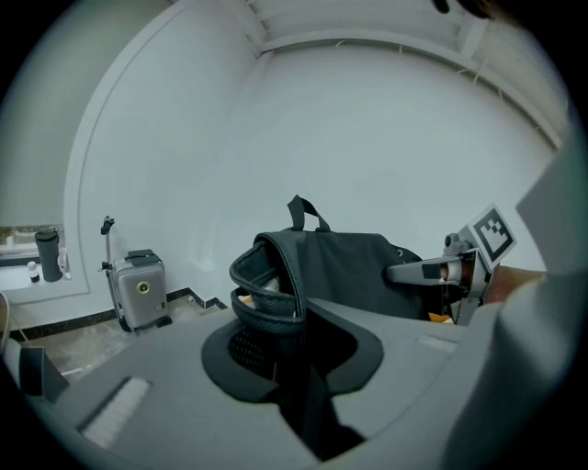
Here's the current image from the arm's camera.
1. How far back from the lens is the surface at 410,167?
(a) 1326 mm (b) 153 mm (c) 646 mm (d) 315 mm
(c) 646 mm
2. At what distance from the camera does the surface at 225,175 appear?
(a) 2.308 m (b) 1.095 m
(b) 1.095 m
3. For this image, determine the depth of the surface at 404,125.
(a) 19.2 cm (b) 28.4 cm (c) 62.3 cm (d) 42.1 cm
(c) 62.3 cm
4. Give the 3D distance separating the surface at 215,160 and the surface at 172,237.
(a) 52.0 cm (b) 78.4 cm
(b) 78.4 cm
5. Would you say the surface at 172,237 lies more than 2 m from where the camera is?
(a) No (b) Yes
(a) No
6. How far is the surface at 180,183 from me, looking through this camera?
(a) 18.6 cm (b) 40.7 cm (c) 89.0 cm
(c) 89.0 cm
